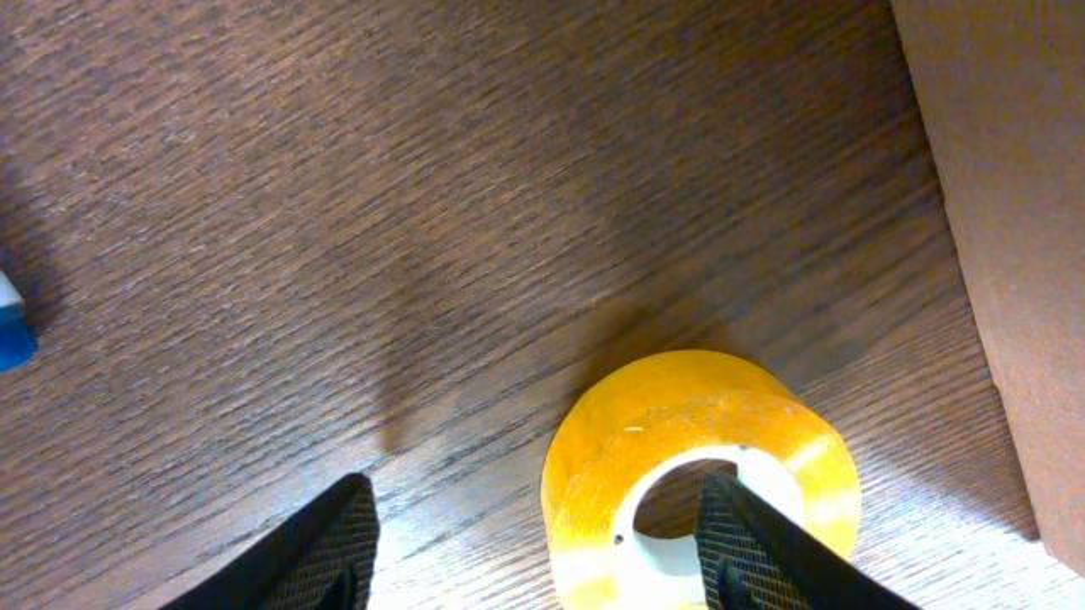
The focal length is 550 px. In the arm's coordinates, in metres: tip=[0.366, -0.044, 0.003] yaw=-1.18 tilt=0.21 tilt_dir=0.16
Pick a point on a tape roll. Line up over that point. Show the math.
Tape roll: pixel (687, 407)
Going straight down, the gripper lands at: (537, 497)
Error right in the picture: about 0.024 m
Error up in the picture: about 0.019 m
Picture right, in the arm's axes = (cos(yaw), sin(yaw)) = (cos(-1.18), sin(-1.18)) = (0.381, -0.925)
Picture up, in the arm's axes = (-sin(yaw), cos(yaw)) = (0.925, 0.381)
Move = error right * picture right + error up * picture up = 0.024 * (0.381, -0.925) + 0.019 * (0.925, 0.381) = (0.027, -0.015) m
Target = tip + move = (0.366, -0.044) + (0.027, -0.015) = (0.393, -0.059) m
Length of the move = sqrt(0.027^2 + (-0.015)^2) = 0.031 m
Lined up before the move (within 0.02 m)? 0.031 >= 0.02, so no
